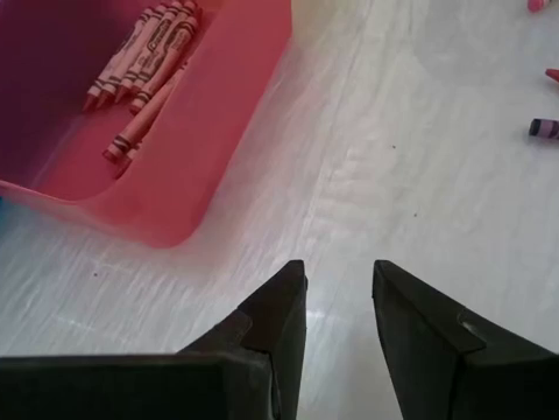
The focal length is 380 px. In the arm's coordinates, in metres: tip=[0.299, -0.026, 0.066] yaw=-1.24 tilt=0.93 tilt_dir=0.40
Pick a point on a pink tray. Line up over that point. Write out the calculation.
Pink tray: pixel (16, 144)
Where the gripper would land: (341, 337)
Error right in the picture ≈ -0.172 m
Error up in the picture ≈ 0.102 m
Picture right, in the arm's axes = (cos(yaw), sin(yaw)) = (cos(-1.24), sin(-1.24)) = (0.325, -0.946)
Picture up, in the arm's axes = (-sin(yaw), cos(yaw)) = (0.946, 0.325)
Move = error right · picture right + error up · picture up = -0.172 · (0.325, -0.946) + 0.102 · (0.946, 0.325) = (0.041, 0.196) m
Target = tip + move = (0.299, -0.026) + (0.041, 0.196) = (0.340, 0.170) m
Length of the move = √(0.041² + 0.196²) = 0.200 m
Lined up before the move (within 0.02 m)? 0.200 ≥ 0.02, so no
